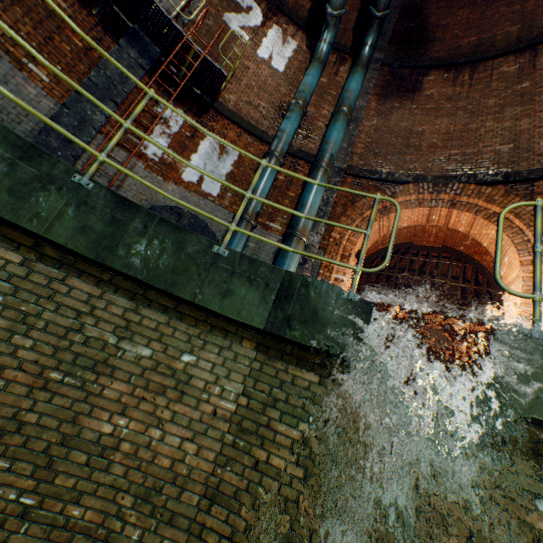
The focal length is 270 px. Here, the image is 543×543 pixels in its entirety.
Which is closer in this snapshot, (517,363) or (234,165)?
(517,363)

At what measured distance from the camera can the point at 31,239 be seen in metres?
2.58

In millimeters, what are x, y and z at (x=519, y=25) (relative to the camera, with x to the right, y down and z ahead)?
(7555, -7504, 8266)

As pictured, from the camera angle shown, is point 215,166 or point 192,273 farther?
point 215,166

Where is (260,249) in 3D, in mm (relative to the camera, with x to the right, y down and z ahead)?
(-285, -539, 6758)

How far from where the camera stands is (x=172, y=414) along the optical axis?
106 inches

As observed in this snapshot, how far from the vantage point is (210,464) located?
8.48ft

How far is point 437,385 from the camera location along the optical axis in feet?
7.88

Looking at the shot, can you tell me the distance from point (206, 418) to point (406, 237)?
8.66 metres

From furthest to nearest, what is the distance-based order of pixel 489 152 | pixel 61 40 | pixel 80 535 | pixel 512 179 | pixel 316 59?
pixel 316 59
pixel 489 152
pixel 512 179
pixel 61 40
pixel 80 535

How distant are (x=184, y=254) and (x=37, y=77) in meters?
5.33

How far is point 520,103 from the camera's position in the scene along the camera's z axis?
7047 mm

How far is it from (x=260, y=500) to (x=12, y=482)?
2104 mm

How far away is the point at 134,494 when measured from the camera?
2451mm

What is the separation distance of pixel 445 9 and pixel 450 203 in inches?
325

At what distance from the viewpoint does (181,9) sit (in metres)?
5.79

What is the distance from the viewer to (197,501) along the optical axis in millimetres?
2480

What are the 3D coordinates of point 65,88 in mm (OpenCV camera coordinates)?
(-4047, -3596, 5340)

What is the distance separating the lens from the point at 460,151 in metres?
7.19

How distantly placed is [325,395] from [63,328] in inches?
104

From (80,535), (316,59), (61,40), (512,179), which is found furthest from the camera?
(316,59)

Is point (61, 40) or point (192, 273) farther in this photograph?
point (61, 40)

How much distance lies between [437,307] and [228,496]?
1307 centimetres
